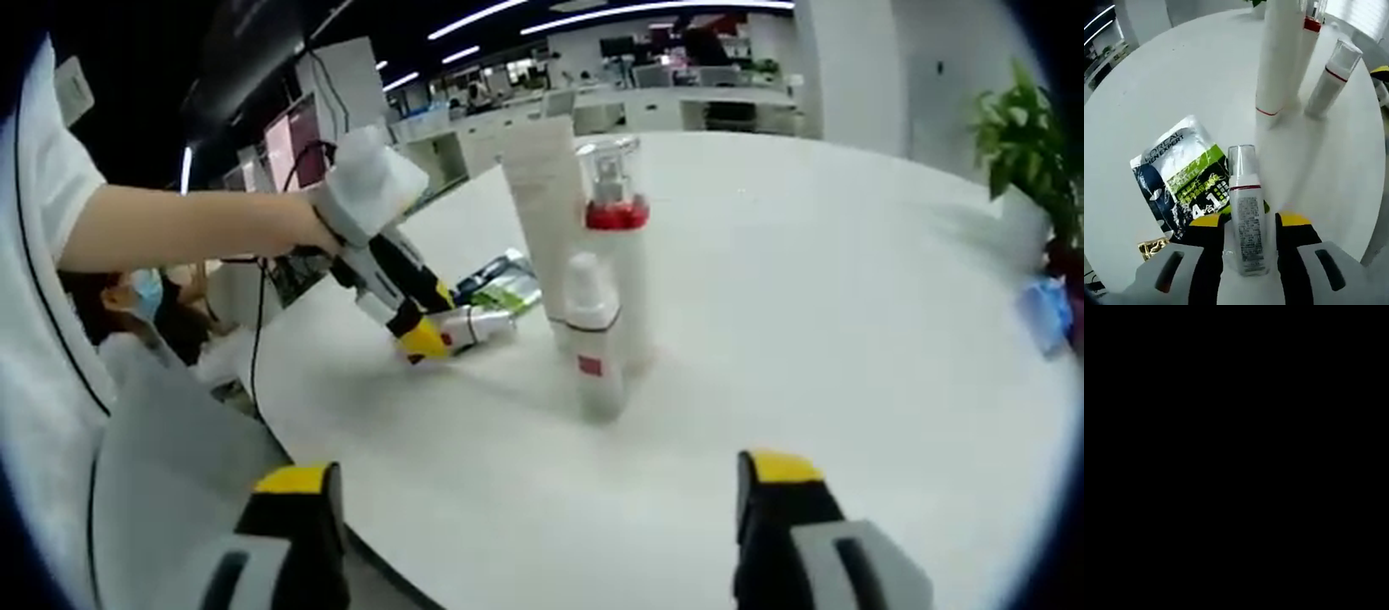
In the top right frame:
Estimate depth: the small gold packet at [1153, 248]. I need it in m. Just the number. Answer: 0.113
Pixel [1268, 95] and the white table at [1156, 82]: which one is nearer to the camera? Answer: pixel [1268, 95]
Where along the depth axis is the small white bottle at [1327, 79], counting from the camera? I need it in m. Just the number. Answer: 0.102
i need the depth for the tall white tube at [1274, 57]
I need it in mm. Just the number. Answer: 73
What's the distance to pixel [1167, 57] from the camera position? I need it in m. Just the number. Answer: 0.279
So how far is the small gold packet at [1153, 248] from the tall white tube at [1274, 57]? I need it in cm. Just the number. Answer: 23.0
